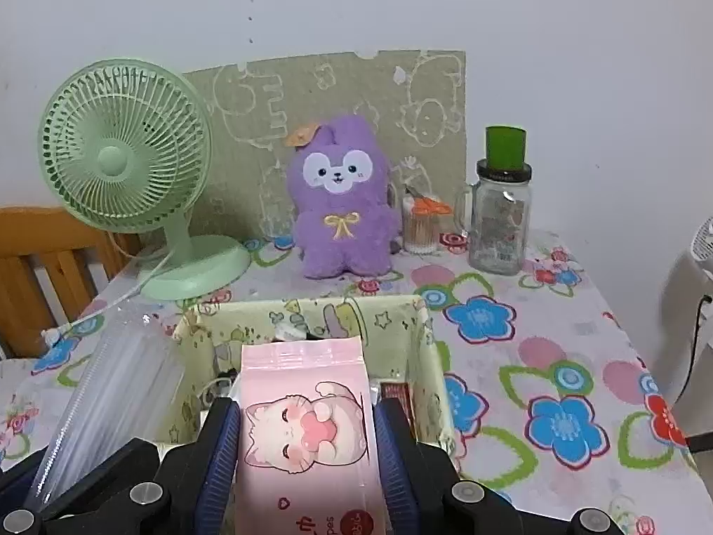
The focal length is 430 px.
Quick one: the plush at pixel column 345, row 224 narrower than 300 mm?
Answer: Yep
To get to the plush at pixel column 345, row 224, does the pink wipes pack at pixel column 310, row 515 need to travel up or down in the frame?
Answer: Up
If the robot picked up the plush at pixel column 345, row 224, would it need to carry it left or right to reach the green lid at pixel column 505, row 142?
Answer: Right
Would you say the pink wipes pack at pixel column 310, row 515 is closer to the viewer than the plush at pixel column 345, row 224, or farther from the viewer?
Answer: Closer
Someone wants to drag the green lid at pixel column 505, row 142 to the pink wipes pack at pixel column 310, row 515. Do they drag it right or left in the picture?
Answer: Left
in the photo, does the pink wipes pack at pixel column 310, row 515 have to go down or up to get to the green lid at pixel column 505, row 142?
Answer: Up
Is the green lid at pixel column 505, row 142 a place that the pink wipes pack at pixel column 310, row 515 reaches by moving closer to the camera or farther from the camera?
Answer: Farther
